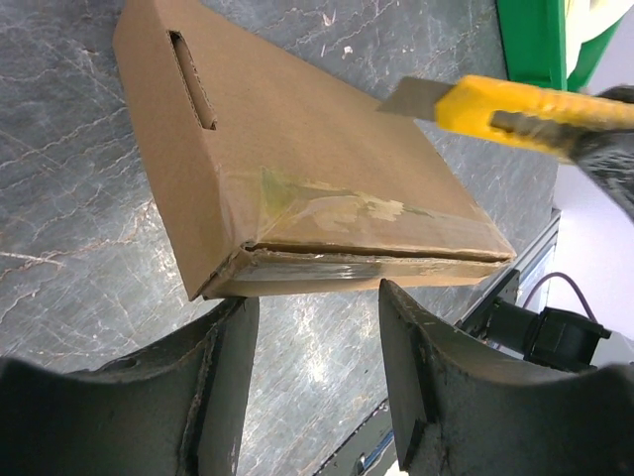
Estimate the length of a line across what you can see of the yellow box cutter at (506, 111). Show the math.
Real size ≈ 2.0 cm
Edges: (501, 143), (512, 82)
Apparent size = sqrt((512 - 501)^2 + (143 - 82)^2) = 62 px
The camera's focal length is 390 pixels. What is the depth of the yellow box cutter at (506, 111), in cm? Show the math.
Distance from the camera = focal length * real size / apparent size = 390 * 2.0 / 62 = 12.6 cm
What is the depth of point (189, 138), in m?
0.115
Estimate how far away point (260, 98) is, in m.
0.148
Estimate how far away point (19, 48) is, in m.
0.145
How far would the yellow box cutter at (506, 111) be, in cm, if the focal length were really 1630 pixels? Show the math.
Distance from the camera = focal length * real size / apparent size = 1630 * 2.0 / 62 = 52.6 cm
